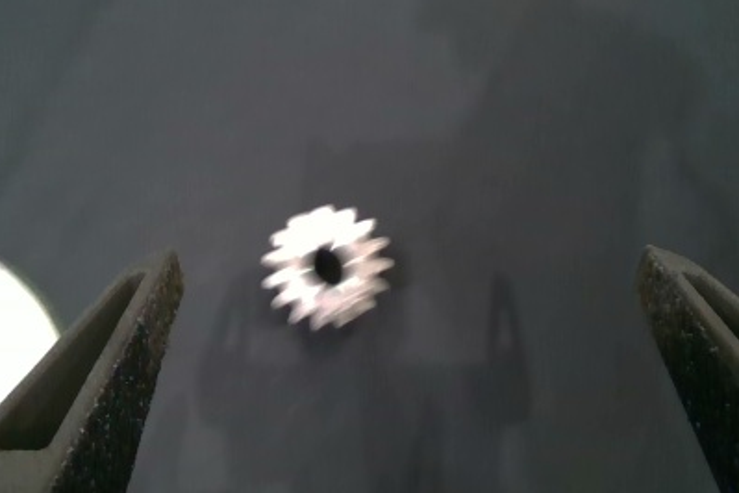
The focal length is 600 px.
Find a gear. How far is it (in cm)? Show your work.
Pixel: (326, 258)
Endpoints: (279, 289), (387, 240)
Size in pixels = sqrt((387 - 279)**2 + (289 - 240)**2) = 119 px
Physical size ~ 4.6 cm
Depth = focal length * physical size / size in pixels = 600 * 4.6 / 119 = 23.2 cm
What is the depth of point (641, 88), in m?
0.240
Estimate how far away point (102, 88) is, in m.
0.235
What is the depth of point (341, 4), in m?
0.236
